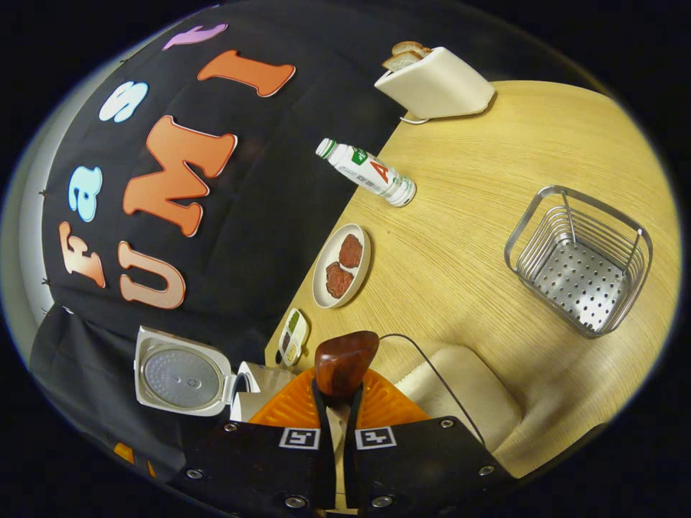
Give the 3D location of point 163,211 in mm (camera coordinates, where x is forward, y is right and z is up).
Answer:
(543, -573, 177)

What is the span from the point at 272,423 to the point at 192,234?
740 millimetres

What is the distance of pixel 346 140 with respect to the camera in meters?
0.630

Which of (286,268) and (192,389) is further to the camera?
(286,268)

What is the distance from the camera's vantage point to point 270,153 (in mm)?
584

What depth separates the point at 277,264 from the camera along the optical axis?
0.774m

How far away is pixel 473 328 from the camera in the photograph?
0.218 metres

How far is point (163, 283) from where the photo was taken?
2.145 ft

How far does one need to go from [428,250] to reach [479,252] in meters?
0.091

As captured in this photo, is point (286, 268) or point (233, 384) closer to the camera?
point (233, 384)

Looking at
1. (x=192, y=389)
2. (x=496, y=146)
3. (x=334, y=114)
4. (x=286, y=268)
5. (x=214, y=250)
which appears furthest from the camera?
(x=286, y=268)

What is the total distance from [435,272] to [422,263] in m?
0.033

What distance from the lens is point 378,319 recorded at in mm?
369

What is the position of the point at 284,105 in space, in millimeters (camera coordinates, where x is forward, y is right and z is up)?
(515, -173, 517)

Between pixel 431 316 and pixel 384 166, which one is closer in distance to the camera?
pixel 431 316

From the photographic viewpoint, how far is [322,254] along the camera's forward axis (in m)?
0.602

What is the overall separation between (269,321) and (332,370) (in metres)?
0.905

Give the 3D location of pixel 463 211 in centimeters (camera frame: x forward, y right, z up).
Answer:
(29.3, 16.9, 7.8)

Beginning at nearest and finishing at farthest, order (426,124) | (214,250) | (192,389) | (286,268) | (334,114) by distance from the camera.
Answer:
(192,389)
(426,124)
(334,114)
(214,250)
(286,268)

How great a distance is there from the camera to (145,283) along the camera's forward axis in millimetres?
621

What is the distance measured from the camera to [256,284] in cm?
78.8

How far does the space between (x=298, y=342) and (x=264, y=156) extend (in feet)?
1.976

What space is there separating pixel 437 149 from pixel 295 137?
1.374 ft
